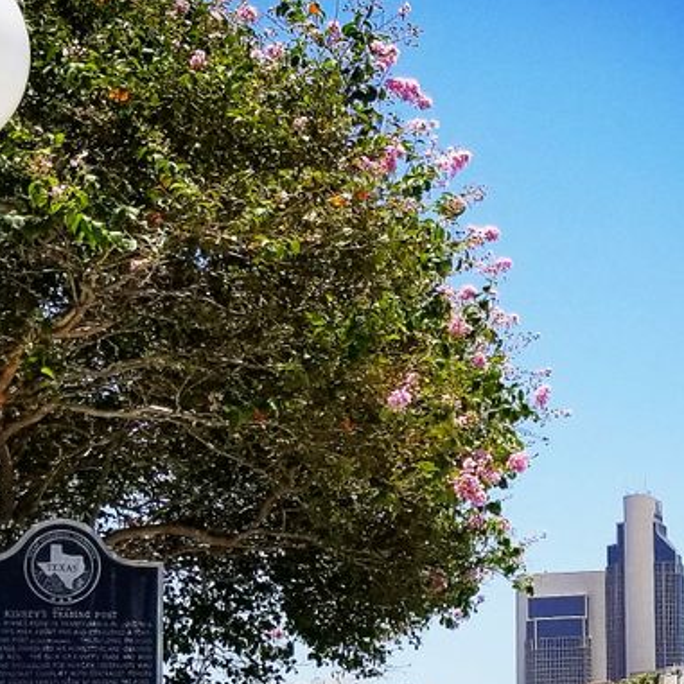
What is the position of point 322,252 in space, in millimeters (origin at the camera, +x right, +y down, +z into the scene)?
(-197, -898, 16390)

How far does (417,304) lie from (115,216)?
4455 mm

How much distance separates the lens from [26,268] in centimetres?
1616

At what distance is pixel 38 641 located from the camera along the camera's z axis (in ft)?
30.7

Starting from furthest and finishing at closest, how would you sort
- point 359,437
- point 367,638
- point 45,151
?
point 367,638
point 359,437
point 45,151

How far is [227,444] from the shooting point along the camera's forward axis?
722 inches

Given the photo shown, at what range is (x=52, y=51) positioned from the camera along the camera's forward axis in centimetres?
1596

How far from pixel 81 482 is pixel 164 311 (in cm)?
456

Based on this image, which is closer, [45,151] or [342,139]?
[45,151]

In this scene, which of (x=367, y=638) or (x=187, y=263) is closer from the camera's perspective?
(x=187, y=263)

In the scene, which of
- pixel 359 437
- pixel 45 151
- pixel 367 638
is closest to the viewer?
pixel 45 151

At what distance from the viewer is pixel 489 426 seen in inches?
740

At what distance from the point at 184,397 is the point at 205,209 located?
3.26m

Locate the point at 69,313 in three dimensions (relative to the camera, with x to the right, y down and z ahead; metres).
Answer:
(-2.70, -0.28, 16.17)

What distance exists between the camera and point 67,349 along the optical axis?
16.3m

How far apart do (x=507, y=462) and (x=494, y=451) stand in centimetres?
25

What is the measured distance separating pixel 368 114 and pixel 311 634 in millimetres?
6751

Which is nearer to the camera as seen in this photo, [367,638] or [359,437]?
[359,437]

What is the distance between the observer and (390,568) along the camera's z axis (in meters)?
18.8

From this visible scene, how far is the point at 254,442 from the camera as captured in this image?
17.9m

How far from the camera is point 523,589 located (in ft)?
64.1

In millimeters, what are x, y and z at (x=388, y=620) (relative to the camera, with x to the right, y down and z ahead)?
(592, 3534, 20407)

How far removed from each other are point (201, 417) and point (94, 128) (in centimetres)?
317
